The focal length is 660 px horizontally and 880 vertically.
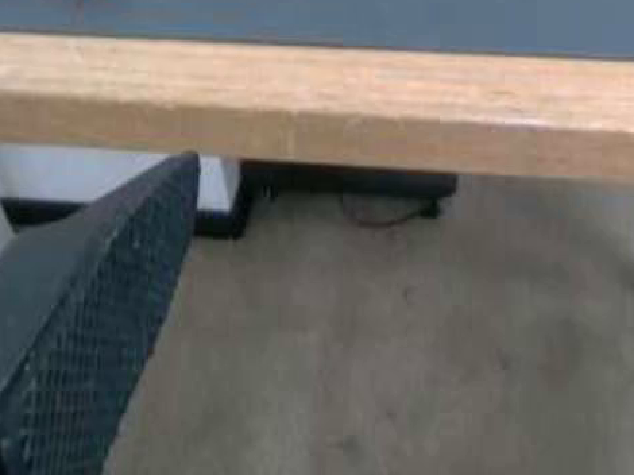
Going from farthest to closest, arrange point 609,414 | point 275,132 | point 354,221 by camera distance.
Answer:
point 354,221
point 609,414
point 275,132

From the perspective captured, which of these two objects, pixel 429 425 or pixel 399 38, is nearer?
pixel 399 38

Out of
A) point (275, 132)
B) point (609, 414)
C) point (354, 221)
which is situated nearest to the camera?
point (275, 132)

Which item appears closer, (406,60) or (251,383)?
(406,60)

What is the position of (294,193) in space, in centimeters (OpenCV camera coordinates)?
(-3.9, -6.7, 134.2)

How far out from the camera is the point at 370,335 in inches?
44.31

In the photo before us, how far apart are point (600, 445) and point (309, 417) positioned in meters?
0.446

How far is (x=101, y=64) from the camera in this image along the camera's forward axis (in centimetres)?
29.7

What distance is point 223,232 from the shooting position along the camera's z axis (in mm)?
1287

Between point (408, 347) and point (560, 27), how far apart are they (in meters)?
0.859

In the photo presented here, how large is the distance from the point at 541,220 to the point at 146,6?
1.051m

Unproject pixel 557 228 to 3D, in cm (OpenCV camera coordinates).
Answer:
(46.7, -1.0, 121.9)

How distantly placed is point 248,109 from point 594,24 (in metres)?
0.151

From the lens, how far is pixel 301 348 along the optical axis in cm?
112.7

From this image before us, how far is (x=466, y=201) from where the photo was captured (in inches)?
50.40

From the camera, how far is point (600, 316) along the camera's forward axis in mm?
1093

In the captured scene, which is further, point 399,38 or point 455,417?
point 455,417

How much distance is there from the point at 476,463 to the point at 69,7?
0.813 meters

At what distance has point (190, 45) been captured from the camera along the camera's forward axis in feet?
0.981

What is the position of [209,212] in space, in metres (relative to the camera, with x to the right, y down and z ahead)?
(-0.195, -0.037, 1.276)

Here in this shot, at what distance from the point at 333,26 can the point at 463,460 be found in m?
0.791

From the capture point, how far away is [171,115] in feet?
0.902

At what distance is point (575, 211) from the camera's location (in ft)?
4.060
